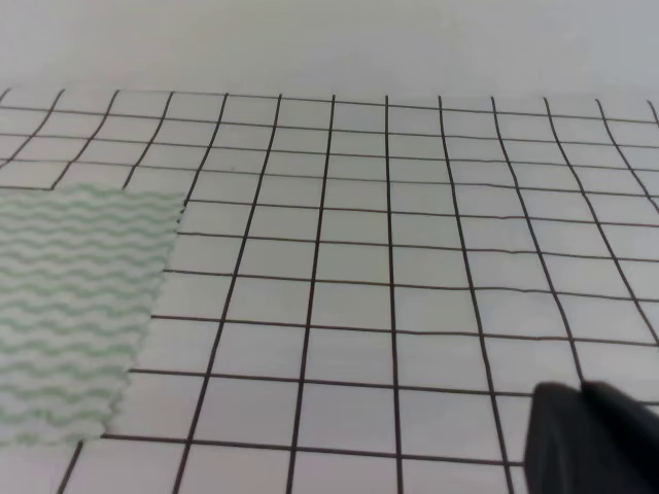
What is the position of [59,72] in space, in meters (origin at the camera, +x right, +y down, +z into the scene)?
(-0.220, -0.164, 0.537)

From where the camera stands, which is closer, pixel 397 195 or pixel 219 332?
pixel 219 332

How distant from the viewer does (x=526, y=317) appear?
1.176ft

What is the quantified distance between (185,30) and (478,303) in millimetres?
323

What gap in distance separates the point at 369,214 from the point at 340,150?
0.276ft

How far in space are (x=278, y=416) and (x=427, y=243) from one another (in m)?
0.165

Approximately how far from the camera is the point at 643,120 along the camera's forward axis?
21.84 inches

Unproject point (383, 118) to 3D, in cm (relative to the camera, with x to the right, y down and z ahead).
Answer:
(5.5, -12.4, 53.0)

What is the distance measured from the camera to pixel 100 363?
315 mm

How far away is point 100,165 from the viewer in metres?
0.451

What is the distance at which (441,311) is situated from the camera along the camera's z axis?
0.359 meters

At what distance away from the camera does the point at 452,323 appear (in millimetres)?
352

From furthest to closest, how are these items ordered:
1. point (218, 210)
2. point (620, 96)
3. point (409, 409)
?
point (620, 96), point (218, 210), point (409, 409)

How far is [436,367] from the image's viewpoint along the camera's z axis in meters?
0.326

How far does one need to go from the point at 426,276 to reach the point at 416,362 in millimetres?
70

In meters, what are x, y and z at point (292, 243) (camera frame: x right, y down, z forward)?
(-0.016, -0.014, 0.398)

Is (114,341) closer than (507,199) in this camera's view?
Yes

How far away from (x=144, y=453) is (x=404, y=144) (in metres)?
0.321

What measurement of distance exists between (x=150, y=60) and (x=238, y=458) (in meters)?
0.370

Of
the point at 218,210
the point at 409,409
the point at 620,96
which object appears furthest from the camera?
the point at 620,96

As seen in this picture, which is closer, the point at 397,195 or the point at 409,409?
the point at 409,409

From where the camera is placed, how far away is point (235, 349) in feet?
1.076

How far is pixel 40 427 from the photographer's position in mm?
285
